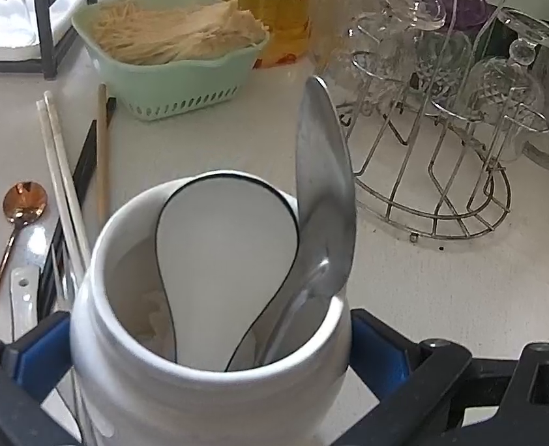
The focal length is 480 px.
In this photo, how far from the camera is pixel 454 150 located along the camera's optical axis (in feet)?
1.30

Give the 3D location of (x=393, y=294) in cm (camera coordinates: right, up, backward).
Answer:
(7.3, -4.3, -28.6)

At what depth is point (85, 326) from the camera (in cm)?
10.2

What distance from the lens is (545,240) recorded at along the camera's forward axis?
1.128 ft

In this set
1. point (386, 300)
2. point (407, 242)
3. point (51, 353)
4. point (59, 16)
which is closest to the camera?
point (51, 353)

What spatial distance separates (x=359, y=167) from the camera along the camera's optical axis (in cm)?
36.2

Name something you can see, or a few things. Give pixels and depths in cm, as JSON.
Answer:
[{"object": "steel spoon", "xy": [320, 192], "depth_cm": 11.6}, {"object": "white jar", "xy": [211, 411], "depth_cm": 9.4}, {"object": "white ceramic spoon", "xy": [225, 251], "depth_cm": 13.0}]

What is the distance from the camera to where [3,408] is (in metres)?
0.06

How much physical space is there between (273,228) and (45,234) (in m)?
0.20

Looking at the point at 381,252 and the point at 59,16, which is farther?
the point at 59,16

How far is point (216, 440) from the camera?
9.7 cm

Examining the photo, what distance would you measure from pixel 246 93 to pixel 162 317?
31.4 cm

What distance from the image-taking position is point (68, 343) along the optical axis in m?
0.11

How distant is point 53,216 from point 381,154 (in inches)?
9.79

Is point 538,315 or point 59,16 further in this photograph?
point 59,16

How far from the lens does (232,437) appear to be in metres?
0.10

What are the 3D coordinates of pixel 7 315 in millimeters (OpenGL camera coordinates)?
(-143, -52, -230)

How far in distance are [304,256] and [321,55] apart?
39.0 centimetres
